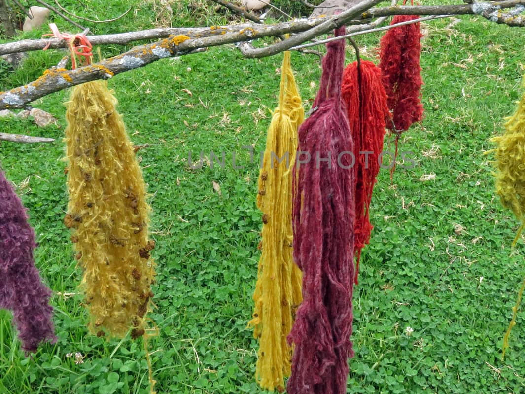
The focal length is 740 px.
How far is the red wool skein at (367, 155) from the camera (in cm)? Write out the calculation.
Edges: (343, 72), (357, 273)
Physical size ≈ 30.3 cm
Size in pixels = √((357 - 343)² + (273 - 72)²) = 201 px
Distance = focal length · physical size / size in pixels = 740 · 30.3 / 201 = 111.6 cm
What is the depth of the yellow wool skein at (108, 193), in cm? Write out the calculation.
Edges: (95, 80), (117, 338)
Physical size ≈ 35.0 cm
Size in pixels = √((117 - 95)² + (338 - 80)²) = 259 px
Distance = focal length · physical size / size in pixels = 740 · 35.0 / 259 = 100.0 cm
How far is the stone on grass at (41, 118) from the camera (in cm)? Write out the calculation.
Edges: (29, 111), (55, 123)
Physical size ≈ 7.9 cm
Size in pixels = √((55 - 29)² + (123 - 111)²) = 29 px
Distance = focal length · physical size / size in pixels = 740 · 7.9 / 29 = 201.6 cm
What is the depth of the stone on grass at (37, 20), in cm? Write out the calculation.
Edges: (40, 6), (30, 31)
Physical size ≈ 10.3 cm
Size in pixels = √((40 - 30)² + (31 - 6)²) = 27 px
Distance = focal length · physical size / size in pixels = 740 · 10.3 / 27 = 282.3 cm
